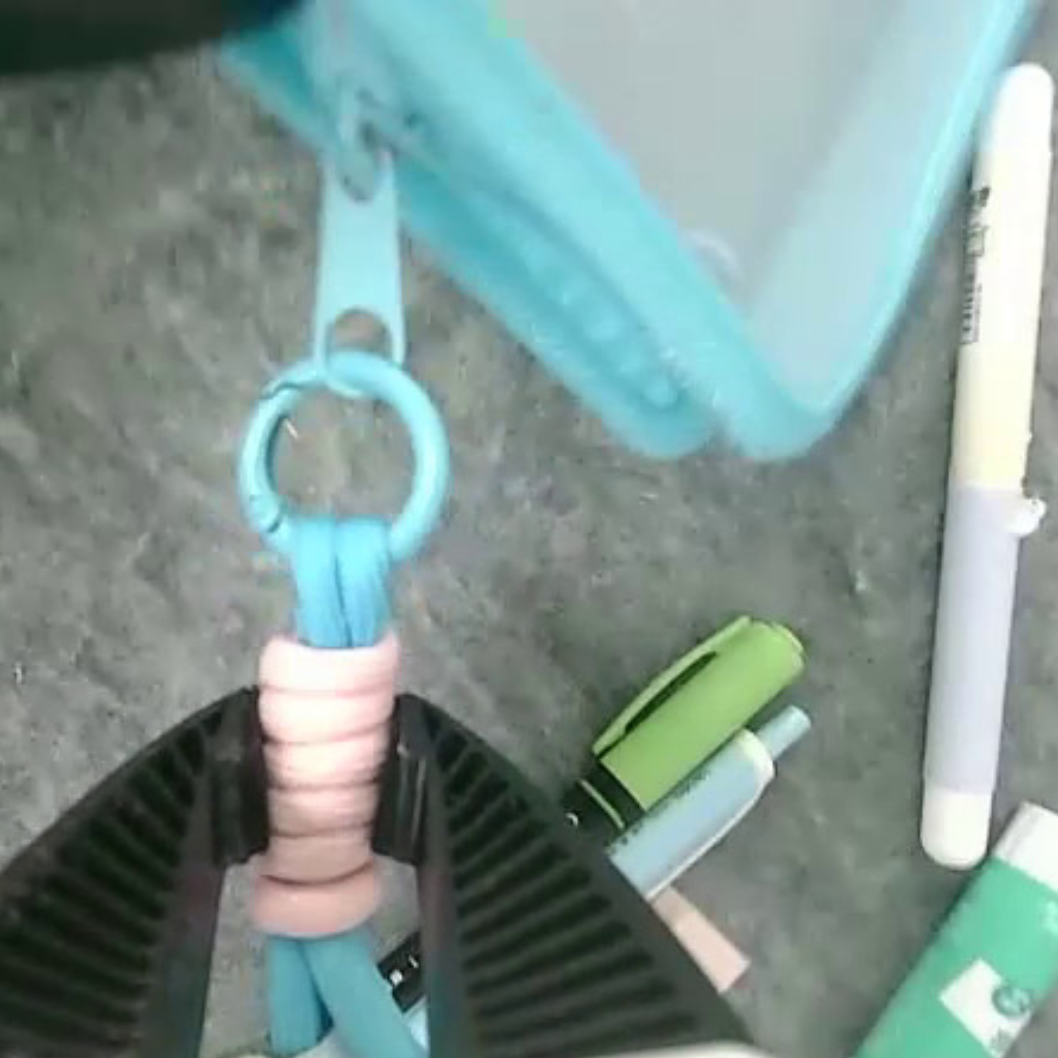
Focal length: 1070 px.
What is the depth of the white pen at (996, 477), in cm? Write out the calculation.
Actual size ≈ 14.4 cm
Endpoints: (964, 865), (1031, 64)
Apparent size = √((1031 − 964)² + (865 − 64)²) = 804 px
Depth = focal length × actual size ÷ apparent size = 1070 × 14.4 ÷ 804 = 19.2 cm
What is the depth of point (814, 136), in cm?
18.4
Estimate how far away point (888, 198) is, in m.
0.186
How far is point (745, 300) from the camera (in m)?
0.186
